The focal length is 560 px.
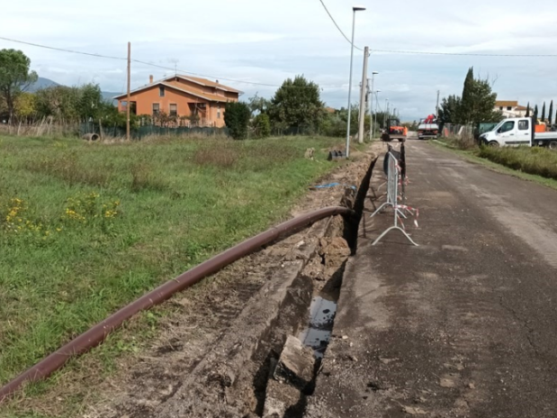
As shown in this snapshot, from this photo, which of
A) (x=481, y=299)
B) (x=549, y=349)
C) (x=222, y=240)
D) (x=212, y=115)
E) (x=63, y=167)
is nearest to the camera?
(x=549, y=349)

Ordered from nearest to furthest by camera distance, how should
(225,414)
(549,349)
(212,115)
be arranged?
(225,414), (549,349), (212,115)

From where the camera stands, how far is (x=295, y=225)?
30.7 feet

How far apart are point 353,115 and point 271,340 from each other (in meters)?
68.2

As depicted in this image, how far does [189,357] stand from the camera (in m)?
4.44

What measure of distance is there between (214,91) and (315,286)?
67698mm

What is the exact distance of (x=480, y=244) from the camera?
8230 millimetres

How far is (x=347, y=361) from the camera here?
14.4 feet

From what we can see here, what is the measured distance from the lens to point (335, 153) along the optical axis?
2551cm

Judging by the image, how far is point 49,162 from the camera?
1227 cm

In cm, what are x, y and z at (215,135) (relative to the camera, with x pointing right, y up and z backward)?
(-466, 542, -4105)

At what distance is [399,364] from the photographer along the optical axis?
434 centimetres

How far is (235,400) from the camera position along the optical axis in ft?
13.1

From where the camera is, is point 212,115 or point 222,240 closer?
point 222,240

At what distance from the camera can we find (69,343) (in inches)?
165

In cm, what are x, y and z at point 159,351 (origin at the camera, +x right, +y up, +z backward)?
(-96, -115, -448)

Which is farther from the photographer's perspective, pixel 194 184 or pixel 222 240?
pixel 194 184

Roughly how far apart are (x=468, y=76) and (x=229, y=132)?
3971cm

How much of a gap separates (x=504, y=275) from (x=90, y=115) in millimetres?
42139

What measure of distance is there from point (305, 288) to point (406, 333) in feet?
7.01

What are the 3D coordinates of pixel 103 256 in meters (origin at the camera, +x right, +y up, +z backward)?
(-2.04, -0.55, -6.48)

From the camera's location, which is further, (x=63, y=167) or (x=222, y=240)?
(x=63, y=167)

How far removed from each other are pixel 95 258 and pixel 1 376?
8.57ft
